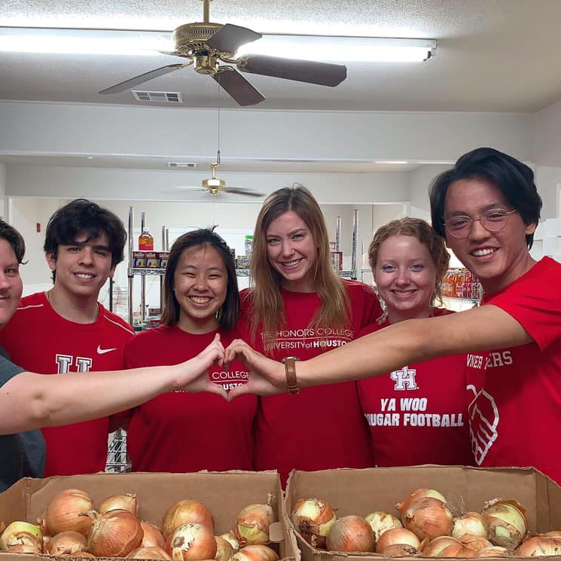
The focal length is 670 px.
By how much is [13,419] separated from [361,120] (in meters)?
6.21

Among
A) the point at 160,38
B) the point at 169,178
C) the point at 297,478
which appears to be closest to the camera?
the point at 297,478

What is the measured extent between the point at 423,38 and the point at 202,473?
4.26 meters

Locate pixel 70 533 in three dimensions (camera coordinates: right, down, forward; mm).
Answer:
(-353, 425, 1108)

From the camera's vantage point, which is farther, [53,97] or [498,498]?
[53,97]

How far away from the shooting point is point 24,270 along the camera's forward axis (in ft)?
33.5

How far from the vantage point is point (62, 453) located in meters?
2.03

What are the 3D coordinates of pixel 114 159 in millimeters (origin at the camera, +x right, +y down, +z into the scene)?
(-2298, -1672, 9240)

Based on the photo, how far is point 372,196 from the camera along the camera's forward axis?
10630mm

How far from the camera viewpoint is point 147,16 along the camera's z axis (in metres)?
4.43

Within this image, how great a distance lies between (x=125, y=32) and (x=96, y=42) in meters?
0.24

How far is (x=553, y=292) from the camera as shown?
4.53 ft

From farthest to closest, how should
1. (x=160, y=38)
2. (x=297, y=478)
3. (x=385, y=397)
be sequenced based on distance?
(x=160, y=38) → (x=385, y=397) → (x=297, y=478)

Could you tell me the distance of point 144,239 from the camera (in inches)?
218

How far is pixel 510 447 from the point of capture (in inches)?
55.8

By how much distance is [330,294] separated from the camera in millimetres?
2238

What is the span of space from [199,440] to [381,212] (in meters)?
10.7

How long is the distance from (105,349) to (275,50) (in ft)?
10.9

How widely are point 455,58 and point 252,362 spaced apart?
4.45 m

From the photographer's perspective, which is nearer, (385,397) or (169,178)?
(385,397)

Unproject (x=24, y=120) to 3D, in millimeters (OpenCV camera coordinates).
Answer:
(-2552, -1598, 6654)

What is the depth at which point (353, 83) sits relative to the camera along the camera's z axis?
586cm

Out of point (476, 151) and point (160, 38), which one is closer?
point (476, 151)
